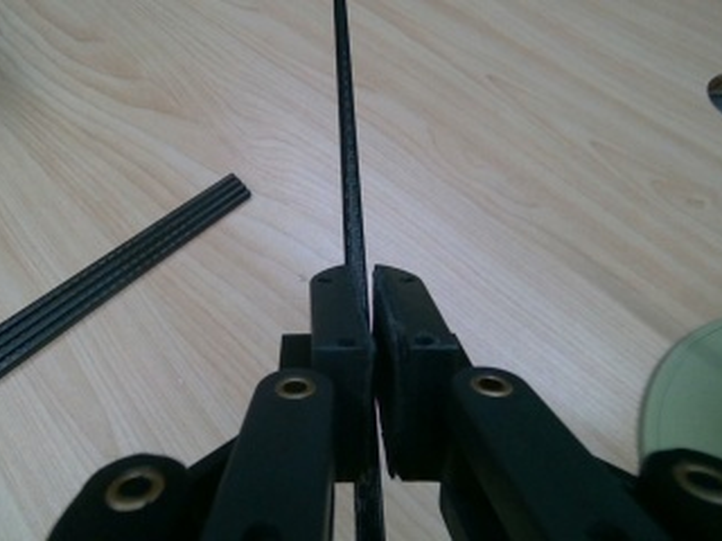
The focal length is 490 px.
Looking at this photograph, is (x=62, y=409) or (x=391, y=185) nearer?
(x=62, y=409)

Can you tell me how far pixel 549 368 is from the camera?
226 millimetres

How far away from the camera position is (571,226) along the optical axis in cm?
26.4

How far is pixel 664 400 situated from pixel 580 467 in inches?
7.73

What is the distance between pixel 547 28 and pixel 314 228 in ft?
0.74

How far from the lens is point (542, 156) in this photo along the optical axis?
0.29m

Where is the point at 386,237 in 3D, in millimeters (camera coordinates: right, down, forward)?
(13, -17, 253)

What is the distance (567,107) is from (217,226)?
0.721ft

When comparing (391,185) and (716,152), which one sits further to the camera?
(716,152)

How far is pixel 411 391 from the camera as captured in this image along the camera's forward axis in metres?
0.07

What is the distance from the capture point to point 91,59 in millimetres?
306

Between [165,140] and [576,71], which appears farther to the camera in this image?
[576,71]

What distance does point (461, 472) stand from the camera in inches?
2.79

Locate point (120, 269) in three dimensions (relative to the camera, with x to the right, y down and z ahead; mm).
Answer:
(-118, -1, 231)

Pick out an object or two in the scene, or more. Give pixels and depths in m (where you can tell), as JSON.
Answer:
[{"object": "pale green roll", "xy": [718, 391], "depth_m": 0.222}, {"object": "thin black rod", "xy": [348, 136]}]

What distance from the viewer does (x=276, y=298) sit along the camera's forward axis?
0.23 meters

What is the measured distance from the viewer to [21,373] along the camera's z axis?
0.677ft

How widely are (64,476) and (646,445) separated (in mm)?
237
